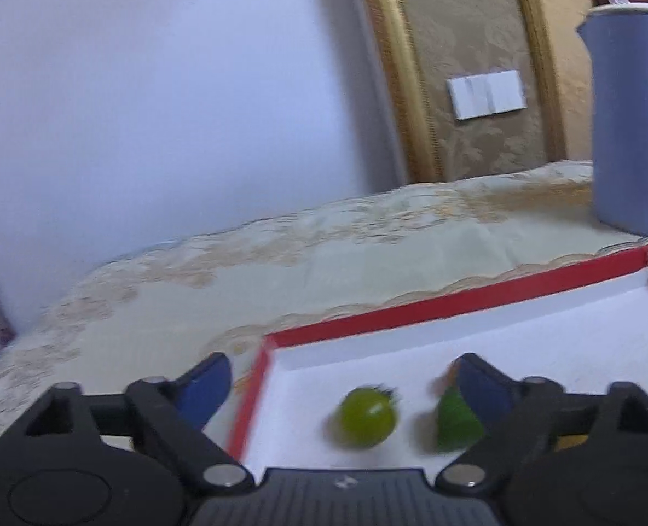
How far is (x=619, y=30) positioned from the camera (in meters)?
0.255

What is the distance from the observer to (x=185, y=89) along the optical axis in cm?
81.4

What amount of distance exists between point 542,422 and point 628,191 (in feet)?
1.207

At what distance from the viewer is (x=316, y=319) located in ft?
1.179

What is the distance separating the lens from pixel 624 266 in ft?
0.807

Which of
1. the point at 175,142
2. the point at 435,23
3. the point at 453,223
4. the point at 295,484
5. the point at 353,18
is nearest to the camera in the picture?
the point at 295,484

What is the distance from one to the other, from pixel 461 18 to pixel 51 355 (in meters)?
0.941

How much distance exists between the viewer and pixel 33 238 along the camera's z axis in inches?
35.48

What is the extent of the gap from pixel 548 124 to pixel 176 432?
38.66 inches

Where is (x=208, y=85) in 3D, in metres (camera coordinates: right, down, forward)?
(-0.259, -0.390, 0.816)

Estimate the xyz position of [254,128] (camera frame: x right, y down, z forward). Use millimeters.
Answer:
(-157, -298, 863)

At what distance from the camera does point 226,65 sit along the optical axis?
803 mm

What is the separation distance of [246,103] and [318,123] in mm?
168

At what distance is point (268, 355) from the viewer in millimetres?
288

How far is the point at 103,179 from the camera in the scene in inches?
34.20

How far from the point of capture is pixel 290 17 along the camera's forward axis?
772 millimetres

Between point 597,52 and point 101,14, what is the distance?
0.971 m

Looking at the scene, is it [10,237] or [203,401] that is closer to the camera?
[203,401]

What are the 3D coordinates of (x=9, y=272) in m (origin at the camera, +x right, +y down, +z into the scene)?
(-0.921, 0.030, 0.930)

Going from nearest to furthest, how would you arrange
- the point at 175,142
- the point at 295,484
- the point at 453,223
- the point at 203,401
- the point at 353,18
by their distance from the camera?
the point at 295,484
the point at 203,401
the point at 453,223
the point at 353,18
the point at 175,142

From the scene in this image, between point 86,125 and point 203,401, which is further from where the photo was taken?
point 86,125

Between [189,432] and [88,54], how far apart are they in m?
1.005

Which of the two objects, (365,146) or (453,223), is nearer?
(453,223)
